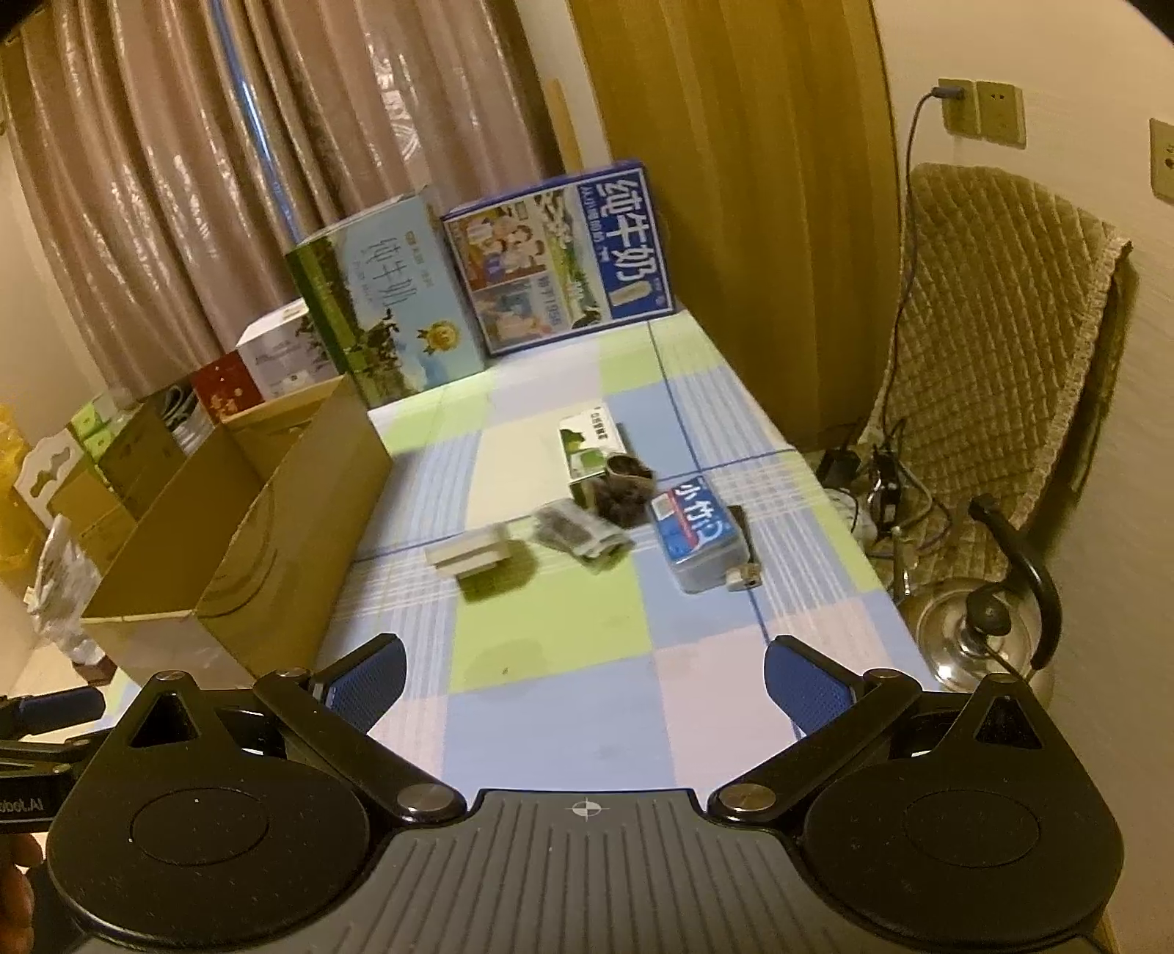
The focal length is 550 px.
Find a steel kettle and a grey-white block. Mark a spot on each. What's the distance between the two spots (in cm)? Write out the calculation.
Steel kettle: pixel (976, 632), depth ≈ 41.1 cm
Grey-white block: pixel (470, 554), depth ≈ 41.4 cm
Offset in the image plane ≈ 46.2 cm
Depth offset = 41.4 - 41.1 = 0.3 cm
Distance = √(offset in the image plane² + depth offset²) = √(46.2² + 0.3²) = 46.2 cm
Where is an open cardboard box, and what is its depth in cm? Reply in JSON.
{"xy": [294, 528], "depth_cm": 42.8}
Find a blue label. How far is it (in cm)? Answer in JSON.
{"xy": [698, 539], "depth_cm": 37.4}
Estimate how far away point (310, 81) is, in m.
1.047
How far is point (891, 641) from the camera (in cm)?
30.9
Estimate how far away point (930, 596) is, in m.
0.488
